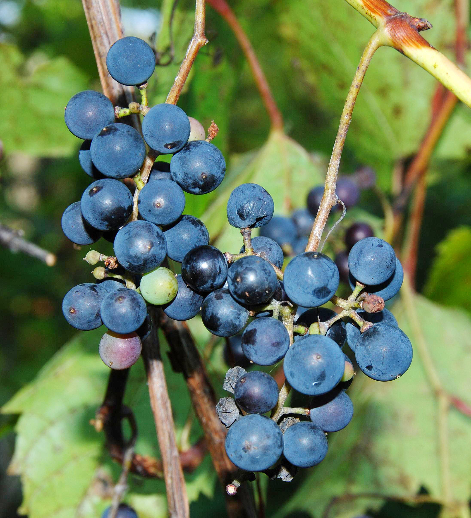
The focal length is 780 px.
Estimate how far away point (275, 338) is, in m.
0.14
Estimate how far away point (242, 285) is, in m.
0.14
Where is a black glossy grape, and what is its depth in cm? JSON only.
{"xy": [252, 280], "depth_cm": 13.9}
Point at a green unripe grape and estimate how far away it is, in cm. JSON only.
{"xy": [159, 286], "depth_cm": 14.4}
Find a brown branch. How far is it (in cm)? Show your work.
Position in the image: (338, 146)
Edges: (310, 250), (377, 31)
Size in the image = √((377 − 310)² + (250 − 31)²) = 229 px
Actual size ≈ 4.3 cm
Depth = focal length × actual size ÷ size in the image = 780 × 4.3 ÷ 229 = 14.6 cm
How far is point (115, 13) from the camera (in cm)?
17.0
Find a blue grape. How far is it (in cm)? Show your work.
Position in the image: (314, 364)
Edges: (290, 384), (338, 345)
Size in the image = √((338 − 290)² + (384 − 345)²) = 62 px
Actual size ≈ 1.1 cm
Depth = focal length × actual size ÷ size in the image = 780 × 1.1 ÷ 62 = 13.8 cm
